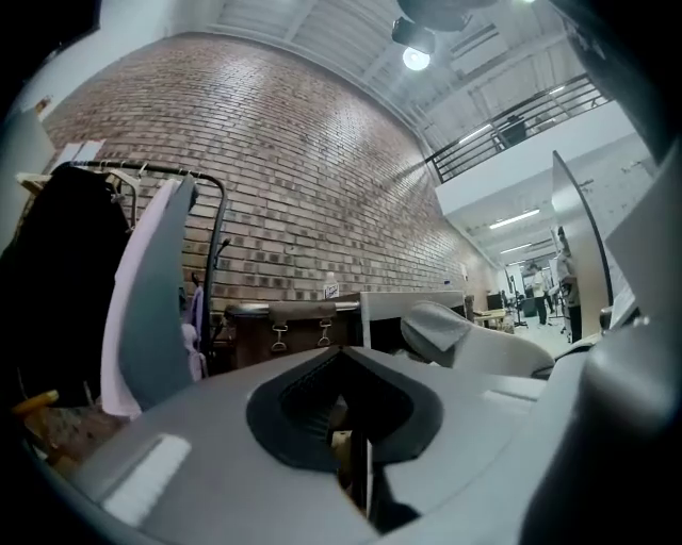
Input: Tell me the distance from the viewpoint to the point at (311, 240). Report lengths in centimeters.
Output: 90.4
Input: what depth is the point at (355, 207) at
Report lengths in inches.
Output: 46.5
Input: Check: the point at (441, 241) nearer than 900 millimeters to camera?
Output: no
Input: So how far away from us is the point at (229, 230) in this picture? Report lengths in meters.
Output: 0.659
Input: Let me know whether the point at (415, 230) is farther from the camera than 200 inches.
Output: no
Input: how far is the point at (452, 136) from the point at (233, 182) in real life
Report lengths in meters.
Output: 5.525
